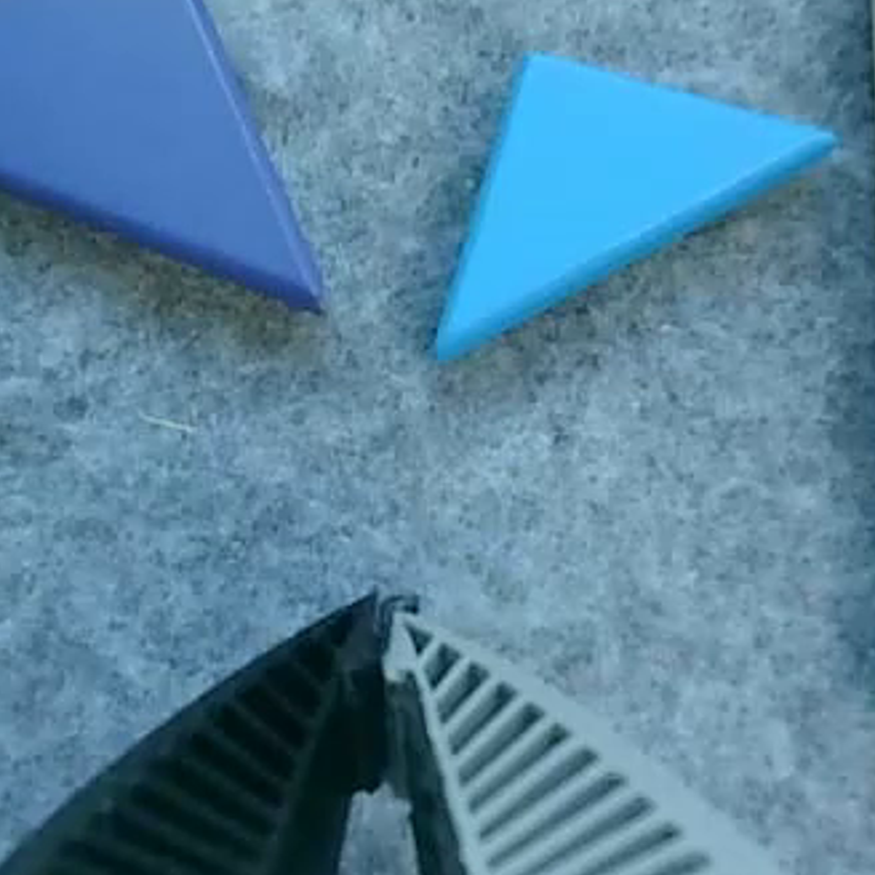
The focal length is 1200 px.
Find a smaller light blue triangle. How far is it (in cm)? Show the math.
Pixel: (590, 185)
Opposite edges: (535, 54), (641, 258)
Size in the image = √((641 - 535)² + (258 - 54)²) = 230 px
Actual size ≈ 2.4 cm
Depth = focal length × actual size / size in the image = 1200 × 2.4 / 230 = 12.5 cm
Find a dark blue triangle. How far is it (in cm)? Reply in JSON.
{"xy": [78, 100], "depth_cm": 13.0}
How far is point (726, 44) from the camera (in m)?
0.135
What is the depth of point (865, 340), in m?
0.132
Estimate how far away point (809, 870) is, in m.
0.128
